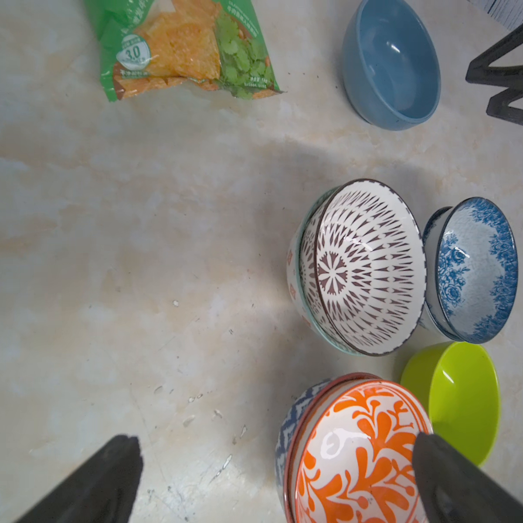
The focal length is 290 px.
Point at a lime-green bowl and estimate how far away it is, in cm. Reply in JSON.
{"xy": [450, 376], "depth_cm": 30.4}
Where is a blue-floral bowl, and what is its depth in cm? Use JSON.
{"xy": [467, 235], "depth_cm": 28.3}
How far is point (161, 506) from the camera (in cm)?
18.9
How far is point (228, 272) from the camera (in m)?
0.224
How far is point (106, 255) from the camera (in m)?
0.187
